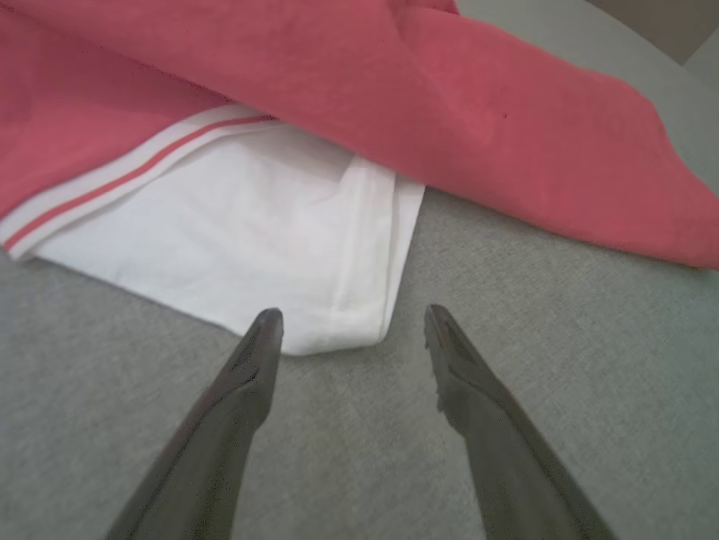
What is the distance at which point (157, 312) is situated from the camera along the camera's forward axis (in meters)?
0.122

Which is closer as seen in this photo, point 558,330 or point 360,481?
point 360,481

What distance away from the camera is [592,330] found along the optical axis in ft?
0.564

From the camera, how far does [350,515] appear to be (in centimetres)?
10.8

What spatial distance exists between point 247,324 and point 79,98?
11.7 cm

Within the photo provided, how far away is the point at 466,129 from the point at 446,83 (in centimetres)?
2.8

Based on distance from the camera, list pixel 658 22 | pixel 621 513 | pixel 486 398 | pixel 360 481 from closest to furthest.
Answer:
pixel 486 398, pixel 360 481, pixel 621 513, pixel 658 22

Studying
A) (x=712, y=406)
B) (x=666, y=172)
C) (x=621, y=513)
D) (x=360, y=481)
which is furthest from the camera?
(x=666, y=172)

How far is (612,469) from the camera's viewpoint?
0.143 m

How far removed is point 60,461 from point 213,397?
2.55 inches

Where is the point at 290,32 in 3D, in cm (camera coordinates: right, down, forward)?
(-2.5, -8.5, 13.2)

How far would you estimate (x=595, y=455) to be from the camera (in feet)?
0.470

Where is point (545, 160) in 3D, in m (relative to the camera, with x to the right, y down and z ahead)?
(0.091, -0.054, 0.182)

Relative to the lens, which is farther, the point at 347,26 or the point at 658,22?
the point at 658,22

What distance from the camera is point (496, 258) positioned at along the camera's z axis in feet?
0.577

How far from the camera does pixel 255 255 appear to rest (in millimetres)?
134

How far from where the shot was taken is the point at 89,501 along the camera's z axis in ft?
0.303

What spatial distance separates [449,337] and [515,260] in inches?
4.20

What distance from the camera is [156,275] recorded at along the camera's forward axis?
0.125 meters

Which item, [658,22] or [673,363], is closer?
[673,363]

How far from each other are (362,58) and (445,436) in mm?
141

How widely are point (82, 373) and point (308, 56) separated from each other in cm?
13.2

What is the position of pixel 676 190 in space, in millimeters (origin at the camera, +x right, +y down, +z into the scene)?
(175, -44, 201)
